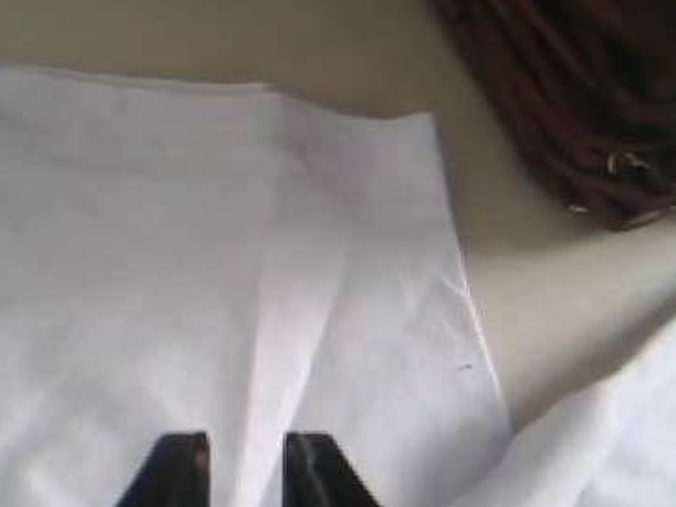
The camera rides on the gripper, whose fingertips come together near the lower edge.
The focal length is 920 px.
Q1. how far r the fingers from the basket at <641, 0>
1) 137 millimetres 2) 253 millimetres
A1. 1

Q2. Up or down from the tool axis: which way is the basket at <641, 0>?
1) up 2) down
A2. 1

